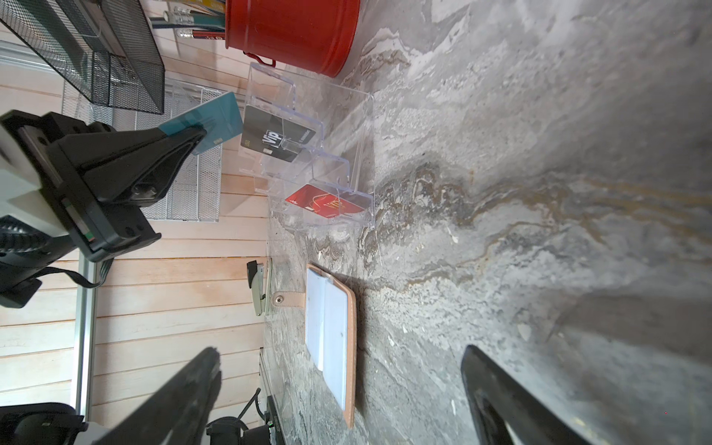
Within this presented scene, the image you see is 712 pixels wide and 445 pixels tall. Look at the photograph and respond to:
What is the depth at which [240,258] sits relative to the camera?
78.6 centimetres

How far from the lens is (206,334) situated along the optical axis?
0.744 meters

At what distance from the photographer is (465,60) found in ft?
0.419

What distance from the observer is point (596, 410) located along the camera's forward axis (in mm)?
79

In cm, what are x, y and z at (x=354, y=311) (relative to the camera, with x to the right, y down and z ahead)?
(1.3, 7.1, 20.2)

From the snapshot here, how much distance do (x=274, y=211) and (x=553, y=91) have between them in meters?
0.601

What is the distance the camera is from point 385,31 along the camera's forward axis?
0.639 feet

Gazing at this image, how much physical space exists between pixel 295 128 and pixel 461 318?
164mm

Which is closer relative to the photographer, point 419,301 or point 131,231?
point 419,301

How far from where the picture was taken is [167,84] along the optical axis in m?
0.645

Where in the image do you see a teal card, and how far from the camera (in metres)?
(215, 115), 0.189 metres

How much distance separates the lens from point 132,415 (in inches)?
2.46

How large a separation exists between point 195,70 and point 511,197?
2.618ft

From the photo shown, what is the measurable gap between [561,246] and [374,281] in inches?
5.01

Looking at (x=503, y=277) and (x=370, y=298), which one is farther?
(x=370, y=298)

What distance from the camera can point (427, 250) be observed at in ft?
0.486

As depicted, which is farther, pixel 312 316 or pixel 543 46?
pixel 312 316

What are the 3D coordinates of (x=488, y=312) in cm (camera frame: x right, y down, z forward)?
(6.8, 4.0, 11.3)
